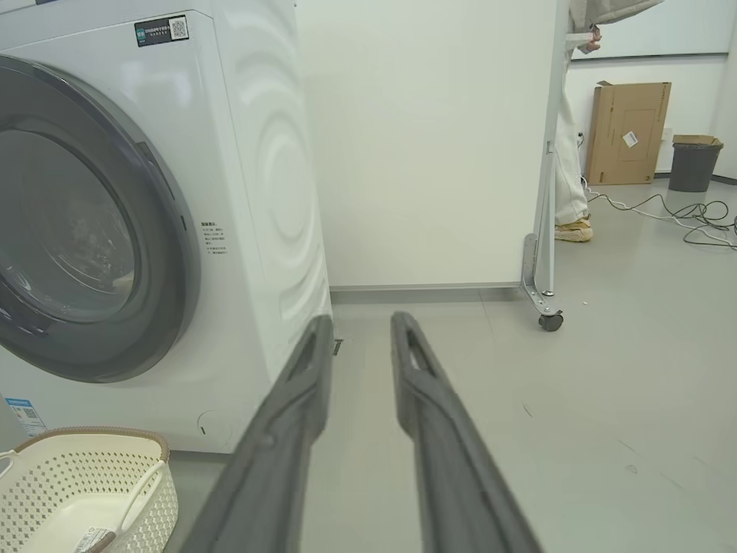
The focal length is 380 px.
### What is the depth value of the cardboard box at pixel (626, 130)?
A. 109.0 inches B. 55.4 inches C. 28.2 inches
A

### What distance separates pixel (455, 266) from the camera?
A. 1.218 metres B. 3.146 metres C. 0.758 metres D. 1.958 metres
A

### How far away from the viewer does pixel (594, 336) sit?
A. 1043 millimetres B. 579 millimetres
A

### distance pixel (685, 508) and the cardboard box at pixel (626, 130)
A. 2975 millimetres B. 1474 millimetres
A

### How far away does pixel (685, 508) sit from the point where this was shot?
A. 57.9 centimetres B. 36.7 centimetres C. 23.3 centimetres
A

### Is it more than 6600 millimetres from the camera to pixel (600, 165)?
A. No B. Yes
A

